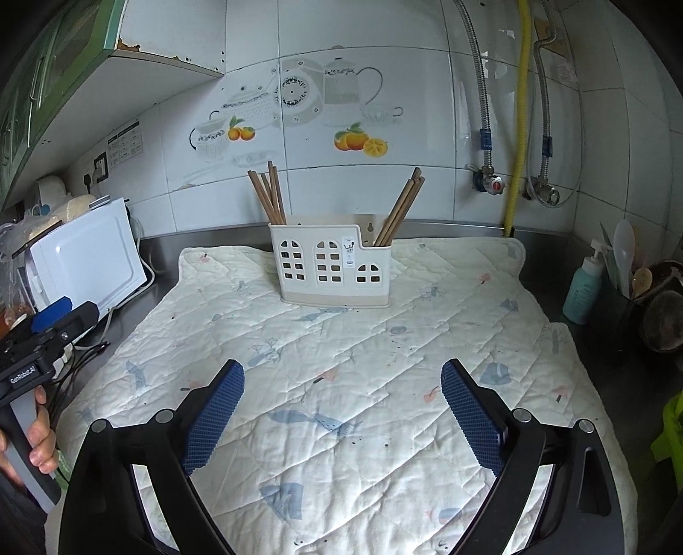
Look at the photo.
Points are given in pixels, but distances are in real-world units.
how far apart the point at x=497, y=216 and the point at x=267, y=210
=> My estimate is 449 millimetres.
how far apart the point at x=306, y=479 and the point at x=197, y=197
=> My estimate is 599 millimetres.
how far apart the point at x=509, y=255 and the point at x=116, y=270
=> My estimate is 892 millimetres.
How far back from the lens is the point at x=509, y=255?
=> About 456 millimetres from the camera.
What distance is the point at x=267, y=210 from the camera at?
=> It's about 409 millimetres away.
